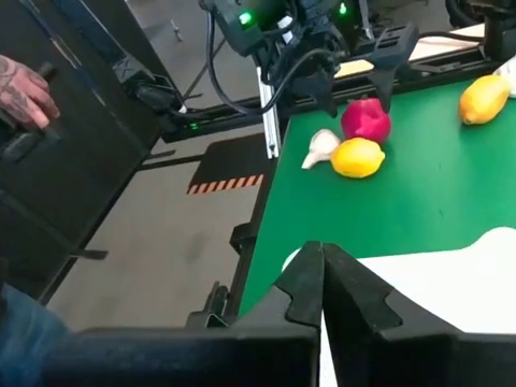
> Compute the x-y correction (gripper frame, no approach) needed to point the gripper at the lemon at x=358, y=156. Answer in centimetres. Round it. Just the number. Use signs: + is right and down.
[7, 5]
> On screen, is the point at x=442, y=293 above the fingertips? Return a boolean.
False
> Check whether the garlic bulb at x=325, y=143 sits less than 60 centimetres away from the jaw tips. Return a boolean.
True
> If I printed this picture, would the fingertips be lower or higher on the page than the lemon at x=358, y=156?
Lower
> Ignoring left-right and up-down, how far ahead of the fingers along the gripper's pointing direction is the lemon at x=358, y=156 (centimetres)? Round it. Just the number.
34
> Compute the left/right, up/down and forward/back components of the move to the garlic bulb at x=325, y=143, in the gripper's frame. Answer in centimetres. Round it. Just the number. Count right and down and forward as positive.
[3, 5, 39]
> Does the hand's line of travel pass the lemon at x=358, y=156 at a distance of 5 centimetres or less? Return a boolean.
False
